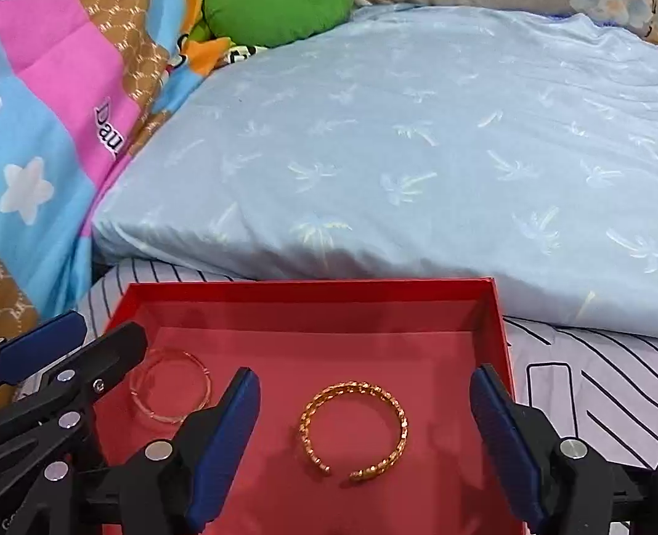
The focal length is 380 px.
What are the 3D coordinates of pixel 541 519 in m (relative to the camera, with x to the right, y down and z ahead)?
(0.041, 0.050, 0.054)

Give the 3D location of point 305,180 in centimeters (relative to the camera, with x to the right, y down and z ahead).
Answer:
(-1.9, -7.0, 30.4)

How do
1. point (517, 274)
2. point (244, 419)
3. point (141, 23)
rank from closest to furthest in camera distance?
point (244, 419), point (517, 274), point (141, 23)

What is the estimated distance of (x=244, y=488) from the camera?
18.2 centimetres

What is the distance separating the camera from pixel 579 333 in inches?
7.97

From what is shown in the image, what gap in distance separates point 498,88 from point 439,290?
13.00 inches

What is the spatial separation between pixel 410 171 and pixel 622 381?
8.66 inches

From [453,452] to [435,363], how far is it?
5.6cm

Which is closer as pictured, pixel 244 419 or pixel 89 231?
pixel 244 419

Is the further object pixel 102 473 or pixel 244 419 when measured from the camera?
pixel 244 419

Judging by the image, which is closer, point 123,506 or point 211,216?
point 123,506

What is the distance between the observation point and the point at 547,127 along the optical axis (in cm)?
31.8

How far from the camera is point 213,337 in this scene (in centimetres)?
25.7

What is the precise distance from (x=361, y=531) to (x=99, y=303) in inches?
11.56

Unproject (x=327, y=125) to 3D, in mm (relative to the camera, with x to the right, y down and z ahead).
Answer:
(-3, -145, 372)

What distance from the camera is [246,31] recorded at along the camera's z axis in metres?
0.655

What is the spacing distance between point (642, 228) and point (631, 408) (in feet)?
0.449

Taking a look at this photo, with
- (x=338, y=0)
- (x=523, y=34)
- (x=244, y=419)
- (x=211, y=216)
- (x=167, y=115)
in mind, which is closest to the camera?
(x=244, y=419)

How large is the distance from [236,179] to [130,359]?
22.0 cm

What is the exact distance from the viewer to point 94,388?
0.351 ft

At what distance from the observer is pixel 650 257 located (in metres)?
0.194

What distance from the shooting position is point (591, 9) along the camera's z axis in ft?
1.857

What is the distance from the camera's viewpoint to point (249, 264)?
279 mm
